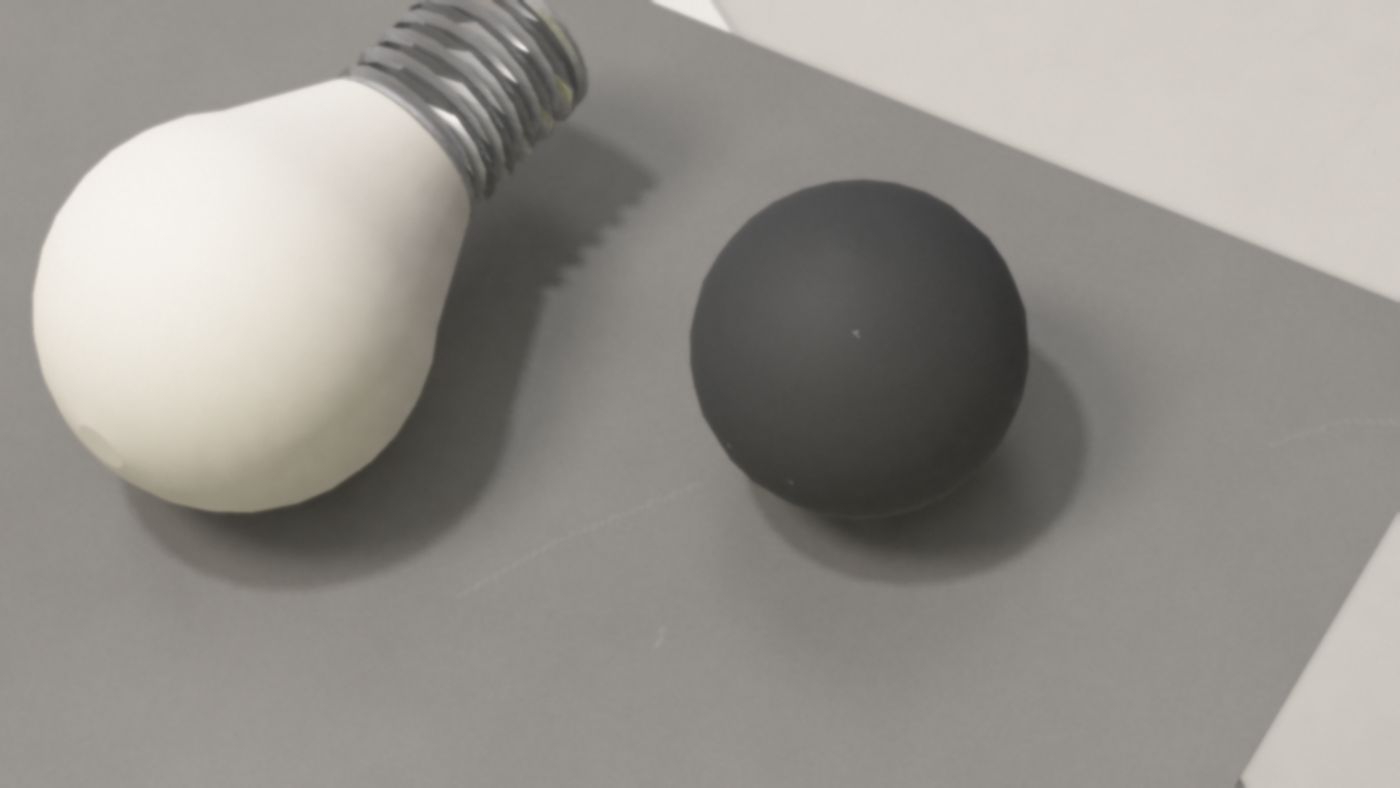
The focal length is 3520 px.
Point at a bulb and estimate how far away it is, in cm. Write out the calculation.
Location: (290, 258)
Endpoints: (142, 133), (444, 301)
Apparent size = sqrt((444 - 142)**2 + (301 - 133)**2) = 346 px
Real size ~ 4.3 cm
Distance from the camera = focal length * real size / apparent size = 3520 * 4.3 / 346 = 43.7 cm
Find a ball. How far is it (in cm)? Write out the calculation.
Location: (859, 348)
Endpoints: (859, 179), (859, 518)
Apparent size = 518 - 179 = 339 px
Real size ~ 4.2 cm
Distance from the camera = focal length * real size / apparent size = 3520 * 4.2 / 339 = 43.6 cm
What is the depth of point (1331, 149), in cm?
154.1
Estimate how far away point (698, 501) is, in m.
0.46
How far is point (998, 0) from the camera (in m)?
1.61
